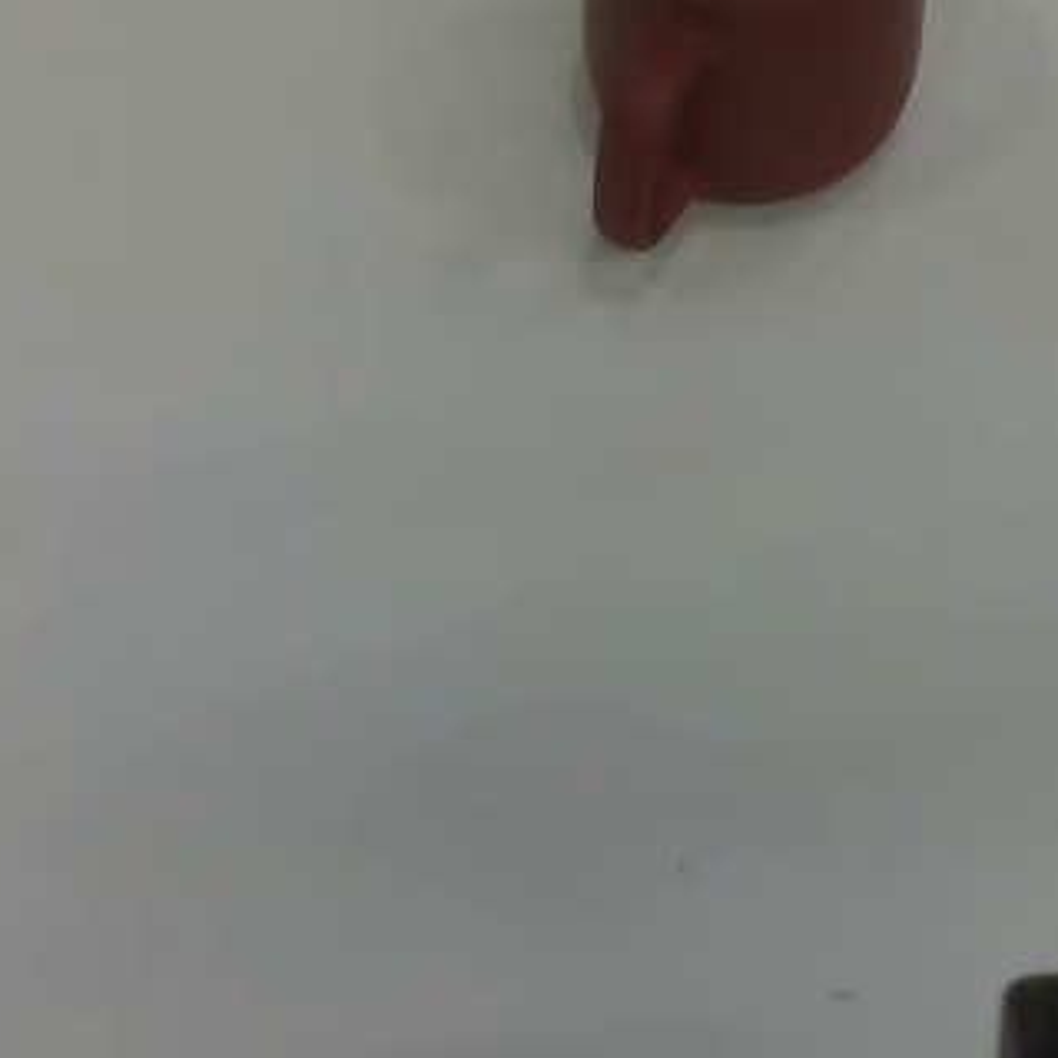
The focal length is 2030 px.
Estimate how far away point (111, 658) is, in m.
0.50
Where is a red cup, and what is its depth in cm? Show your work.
Location: (761, 48)
Edges: (585, 44), (920, 44)
Apparent span = 920 - 585 = 335 px
True span: about 8.9 cm
Depth = focal length * true span / apparent span = 2030 * 8.9 / 335 = 53.9 cm
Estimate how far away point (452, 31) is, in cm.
58.6
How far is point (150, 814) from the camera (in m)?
0.49
